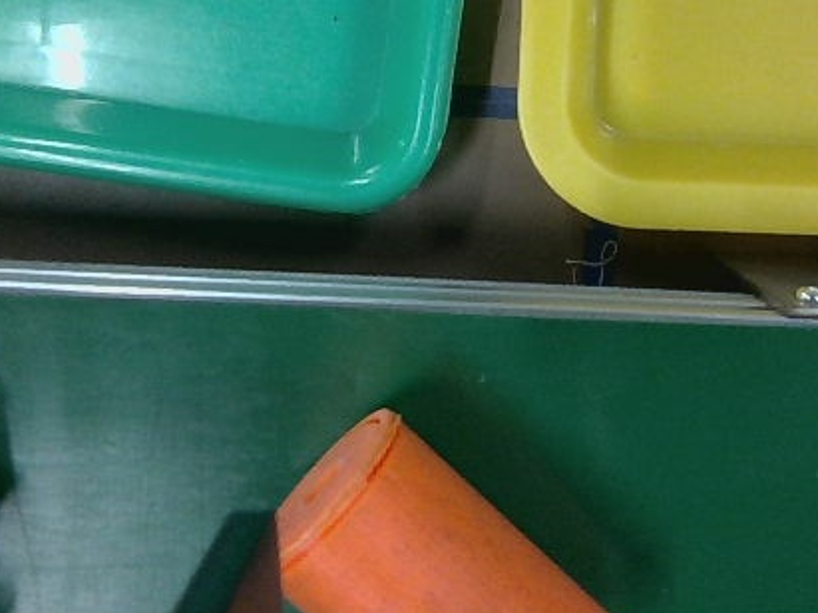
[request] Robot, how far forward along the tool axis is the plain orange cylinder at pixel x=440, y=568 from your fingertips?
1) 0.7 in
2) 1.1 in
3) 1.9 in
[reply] 2
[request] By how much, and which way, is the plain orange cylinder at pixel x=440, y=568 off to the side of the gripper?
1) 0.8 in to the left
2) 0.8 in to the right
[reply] 1
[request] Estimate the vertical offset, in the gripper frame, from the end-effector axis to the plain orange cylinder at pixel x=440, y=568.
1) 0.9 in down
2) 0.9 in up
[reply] 1
